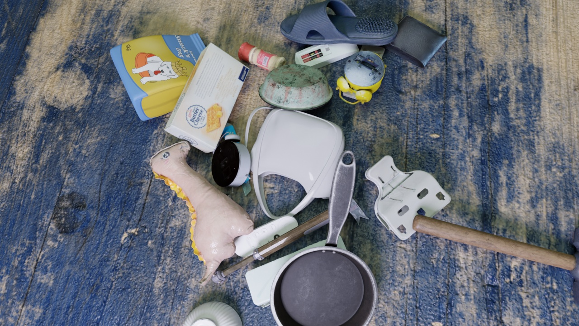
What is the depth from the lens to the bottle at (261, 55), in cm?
94.1
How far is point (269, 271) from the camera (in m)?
0.75
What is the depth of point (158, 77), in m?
0.89
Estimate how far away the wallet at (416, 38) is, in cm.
91.1
